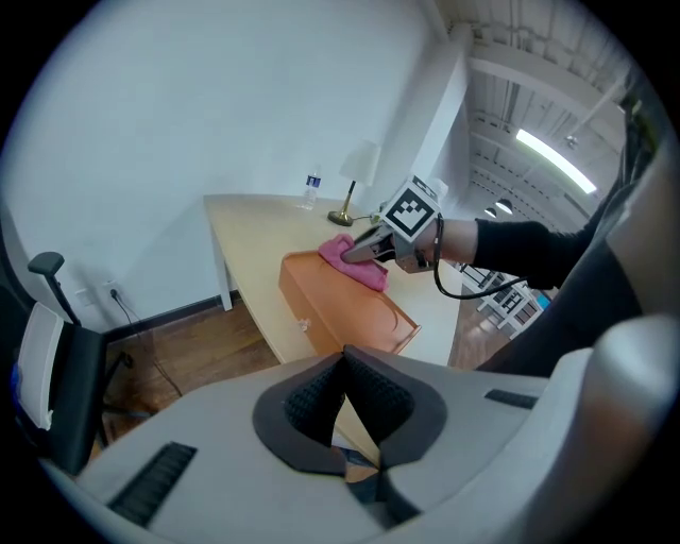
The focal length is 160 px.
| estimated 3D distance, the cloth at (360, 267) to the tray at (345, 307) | 0.101 m |
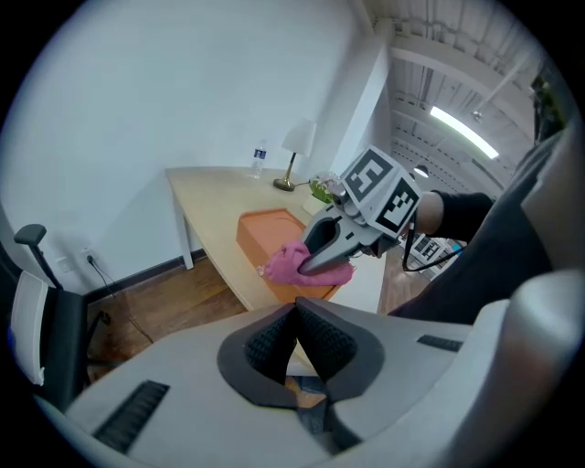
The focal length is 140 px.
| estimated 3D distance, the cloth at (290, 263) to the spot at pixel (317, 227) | 0.075 m |
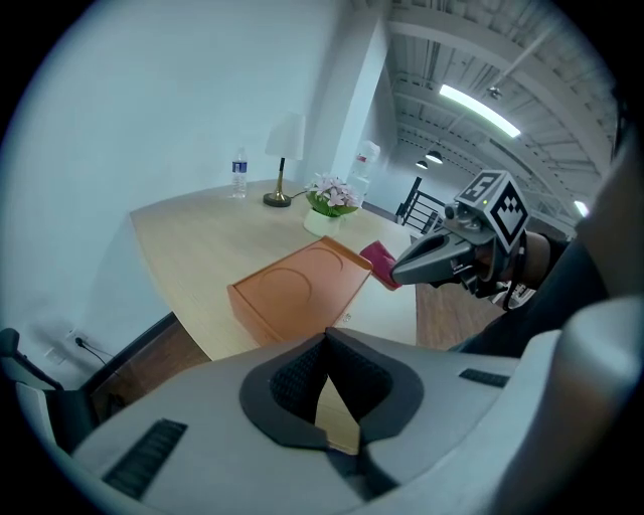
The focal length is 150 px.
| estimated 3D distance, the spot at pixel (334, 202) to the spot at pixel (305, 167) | 1.145 m |
